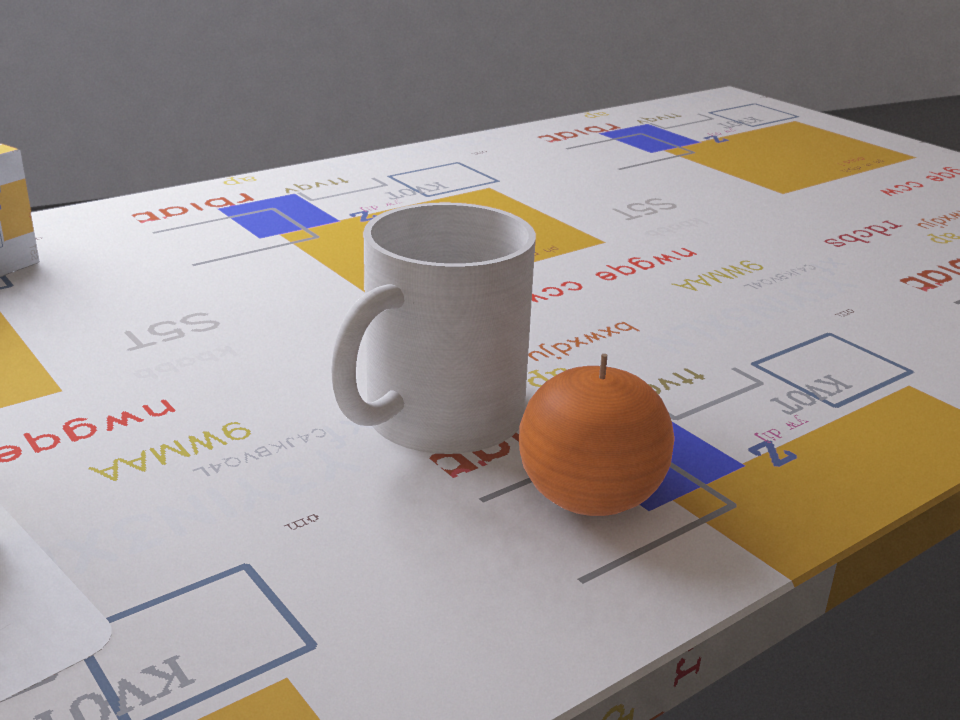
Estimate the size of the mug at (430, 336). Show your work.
Physical size ≈ 11.5 cm
Edges: (424, 451), (439, 203)
Size in the image = √((439 − 424)² + (451 − 203)²) = 248 px
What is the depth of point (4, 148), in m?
0.602
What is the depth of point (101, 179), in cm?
295.9
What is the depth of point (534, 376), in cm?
53.5
